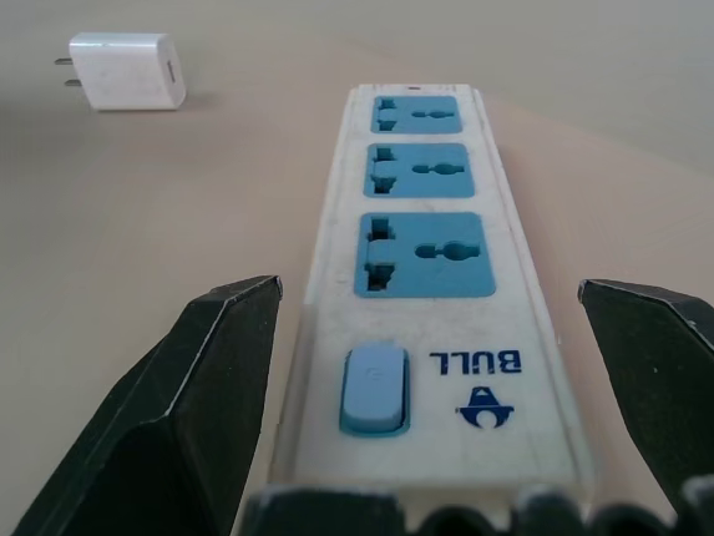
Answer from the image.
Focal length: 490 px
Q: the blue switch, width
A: 1.2 cm
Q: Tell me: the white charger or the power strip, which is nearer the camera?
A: the power strip
